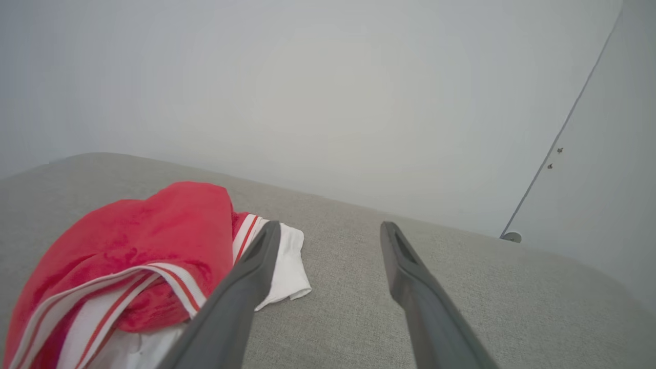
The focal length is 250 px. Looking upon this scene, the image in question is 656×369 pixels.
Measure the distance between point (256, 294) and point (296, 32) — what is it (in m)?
0.541

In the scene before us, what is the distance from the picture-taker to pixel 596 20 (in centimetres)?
37.4

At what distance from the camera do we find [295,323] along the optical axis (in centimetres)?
23.8

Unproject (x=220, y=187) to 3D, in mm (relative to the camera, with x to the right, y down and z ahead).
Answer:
(-132, 3, 313)

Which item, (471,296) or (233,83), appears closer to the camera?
(471,296)

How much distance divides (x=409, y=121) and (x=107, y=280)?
51.0 centimetres

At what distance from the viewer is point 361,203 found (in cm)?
62.8

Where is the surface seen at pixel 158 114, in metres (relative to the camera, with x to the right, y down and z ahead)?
(-0.451, -0.190, 0.669)

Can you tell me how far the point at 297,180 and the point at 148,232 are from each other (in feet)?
1.447

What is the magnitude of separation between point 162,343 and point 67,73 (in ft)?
2.995

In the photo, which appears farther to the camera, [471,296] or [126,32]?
[126,32]

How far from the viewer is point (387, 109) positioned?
0.519 meters

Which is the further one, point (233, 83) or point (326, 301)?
point (233, 83)

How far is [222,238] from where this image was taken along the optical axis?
24.3 cm

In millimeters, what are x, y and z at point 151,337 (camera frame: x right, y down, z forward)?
(-133, 115, 187)

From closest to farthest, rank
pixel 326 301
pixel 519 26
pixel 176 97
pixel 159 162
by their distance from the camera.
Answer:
pixel 326 301 < pixel 519 26 < pixel 159 162 < pixel 176 97

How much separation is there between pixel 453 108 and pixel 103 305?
557mm

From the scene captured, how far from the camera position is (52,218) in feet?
1.071

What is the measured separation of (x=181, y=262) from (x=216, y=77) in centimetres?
52.4

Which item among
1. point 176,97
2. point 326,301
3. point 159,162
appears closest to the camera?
point 326,301

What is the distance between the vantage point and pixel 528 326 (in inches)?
10.43

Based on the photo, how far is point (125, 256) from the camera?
0.185m

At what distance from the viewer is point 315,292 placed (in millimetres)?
269
